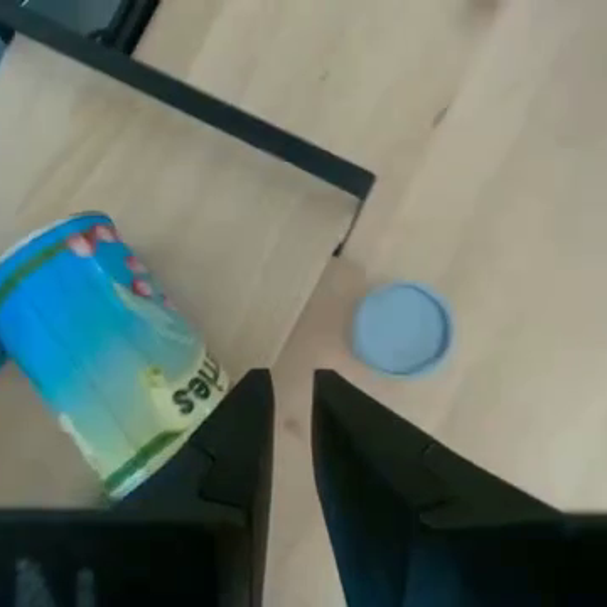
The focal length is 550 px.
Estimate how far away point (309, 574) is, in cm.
38.9
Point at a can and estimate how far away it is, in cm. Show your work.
Location: (98, 336)
Edges: (40, 392), (168, 298)
Apparent size = √((168 − 40)² + (392 − 298)²) = 159 px
Physical size ≈ 5.9 cm
Distance = focal length × physical size / apparent size = 550 × 5.9 / 159 = 20.4 cm
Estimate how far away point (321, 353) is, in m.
0.395
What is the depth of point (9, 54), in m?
0.273
